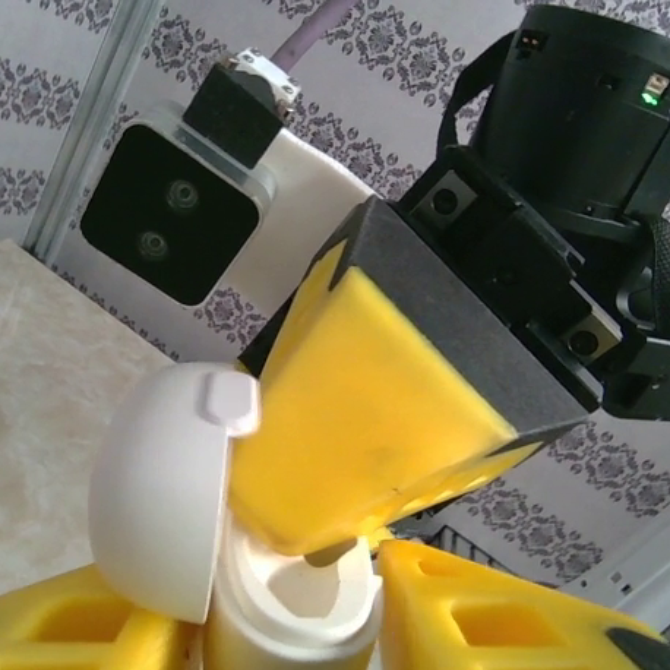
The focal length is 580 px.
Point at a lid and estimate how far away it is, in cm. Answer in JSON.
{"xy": [160, 505], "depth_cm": 6.4}
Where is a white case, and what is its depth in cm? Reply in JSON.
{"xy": [291, 622], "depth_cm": 6.6}
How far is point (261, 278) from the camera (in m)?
0.17
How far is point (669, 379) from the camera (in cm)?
21.3
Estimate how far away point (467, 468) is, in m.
0.08
